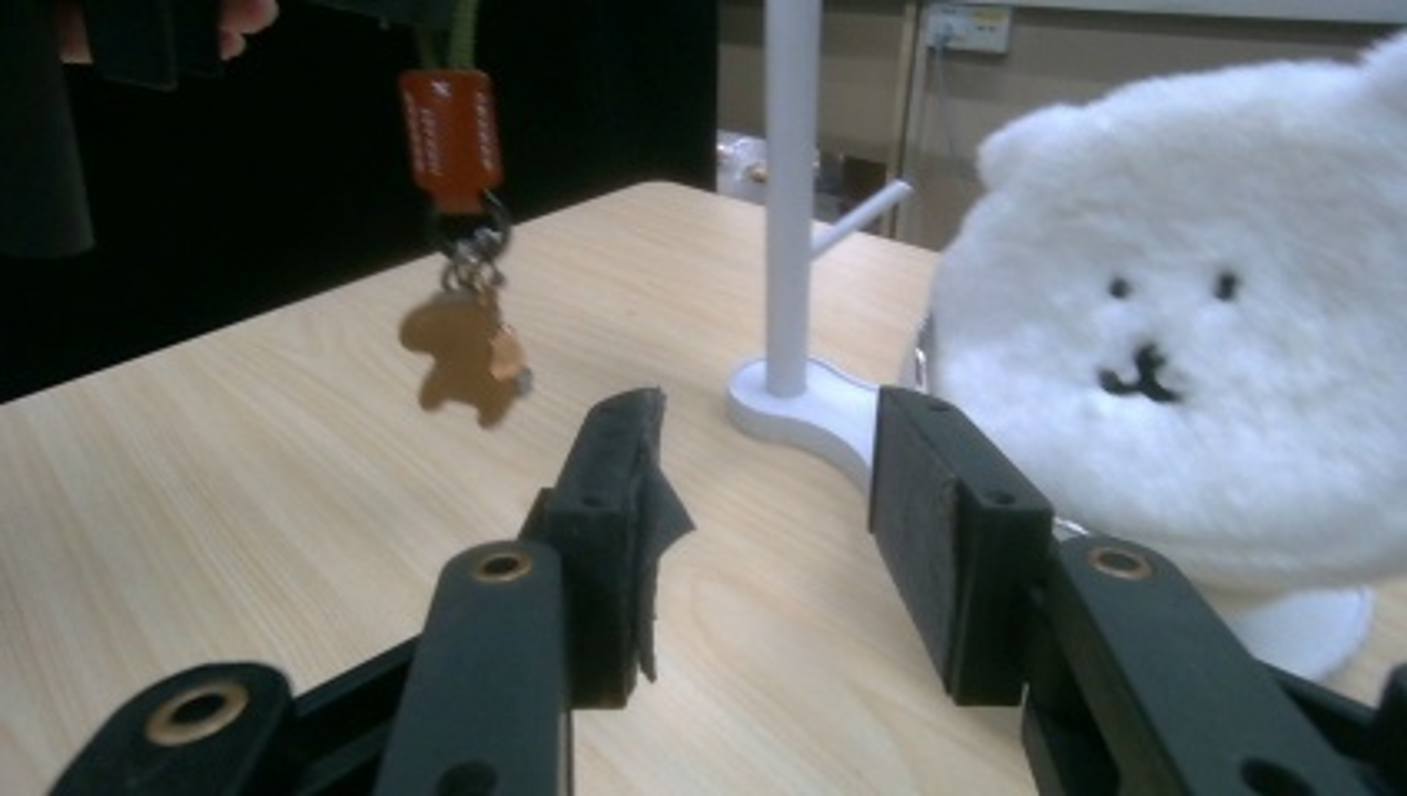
So how long's the orange tag near (446,94)? Report lengths in centimetres. 4.0
will need to grip the orange tag near (446,94), how wide is it
Report lengths in centimetres. 2.4
Which is nearer in depth, the fluffy white bear-faced plush or the keychain? fluffy white bear-faced plush
